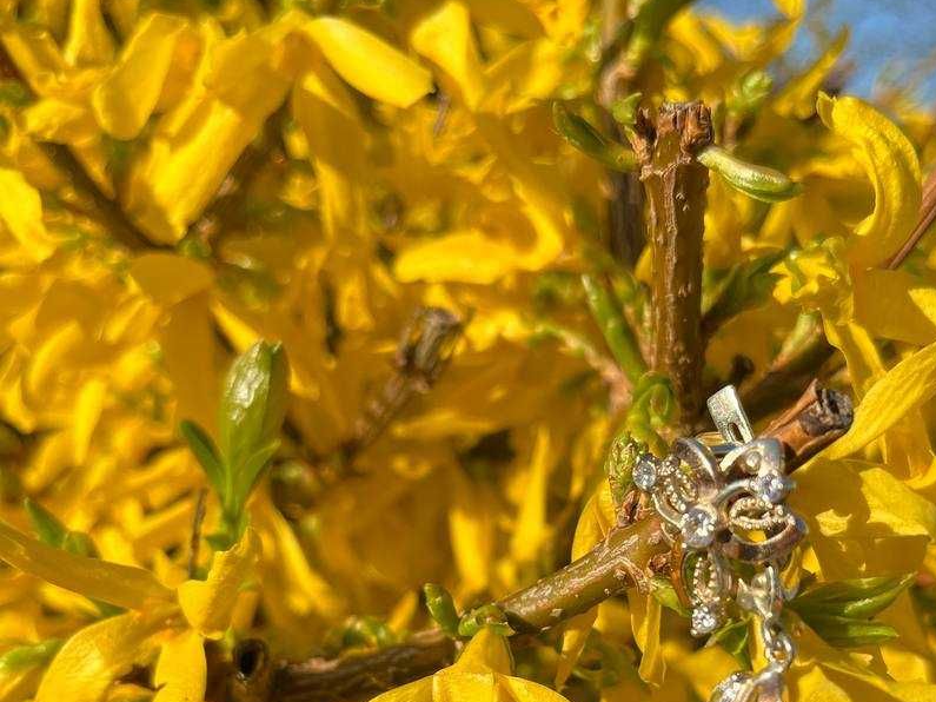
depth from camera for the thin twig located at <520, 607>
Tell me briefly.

In camera coordinates, the thin twig located at <520, 607> has a depth of 0.169 m.

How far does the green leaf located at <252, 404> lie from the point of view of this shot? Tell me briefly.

The distance between the lens and the green leaf located at <252, 404> is 0.176 m.

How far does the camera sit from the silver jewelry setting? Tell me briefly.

The estimated depth of the silver jewelry setting from the camera is 0.153 m.

